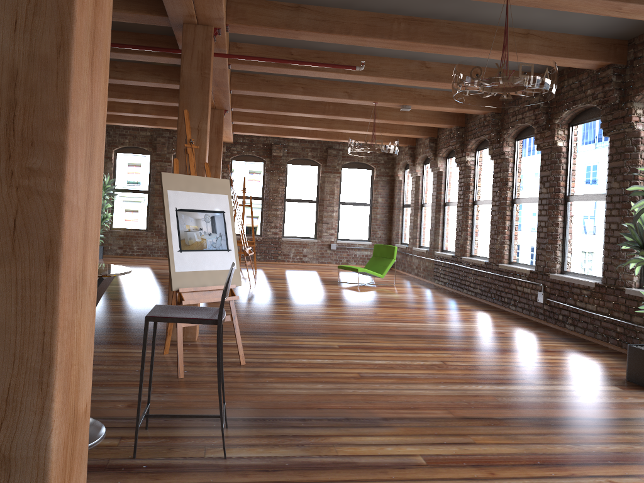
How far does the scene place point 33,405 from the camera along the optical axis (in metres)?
1.07

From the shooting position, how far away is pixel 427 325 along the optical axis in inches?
273

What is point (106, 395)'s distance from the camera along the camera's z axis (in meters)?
3.73

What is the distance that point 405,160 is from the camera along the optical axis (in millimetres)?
14084

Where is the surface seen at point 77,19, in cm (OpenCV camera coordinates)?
(-48, -38, 109)

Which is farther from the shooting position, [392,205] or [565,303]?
[392,205]

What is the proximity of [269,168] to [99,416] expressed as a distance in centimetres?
1160

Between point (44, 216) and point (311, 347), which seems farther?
point (311, 347)

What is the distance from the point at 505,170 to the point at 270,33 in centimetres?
489

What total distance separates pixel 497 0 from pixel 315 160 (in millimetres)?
10449

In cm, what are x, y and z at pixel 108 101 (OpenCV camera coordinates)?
(-418, -223, 1090)

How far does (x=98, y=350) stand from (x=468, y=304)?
6.01m

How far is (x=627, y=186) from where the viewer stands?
608 centimetres

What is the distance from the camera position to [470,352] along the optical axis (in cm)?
558

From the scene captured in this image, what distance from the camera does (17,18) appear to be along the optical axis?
1.06 metres

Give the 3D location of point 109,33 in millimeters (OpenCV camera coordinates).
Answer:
(-513, -441, 1346)

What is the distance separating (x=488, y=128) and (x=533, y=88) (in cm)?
476

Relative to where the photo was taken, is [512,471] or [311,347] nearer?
[512,471]

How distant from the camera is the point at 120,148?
14.3 metres

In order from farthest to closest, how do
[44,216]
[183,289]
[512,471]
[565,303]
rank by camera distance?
[565,303] → [183,289] → [512,471] → [44,216]

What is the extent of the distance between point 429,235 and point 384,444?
9.75m

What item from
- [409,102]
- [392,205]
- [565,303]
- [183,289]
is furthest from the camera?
[392,205]

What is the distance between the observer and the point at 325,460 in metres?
2.92
